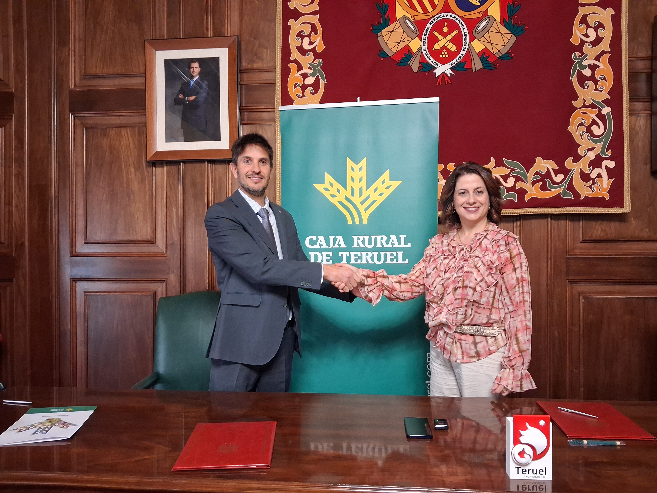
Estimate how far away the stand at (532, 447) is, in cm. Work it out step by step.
Edges: (529, 415), (529, 479)
Real size ≈ 15.9 cm
Size in the image = 479 − 415 = 64 px
Focal length ≈ 510 px
Distance from the camera = focal length × real size / size in the image = 510 × 15.9 / 64 = 126.7 cm
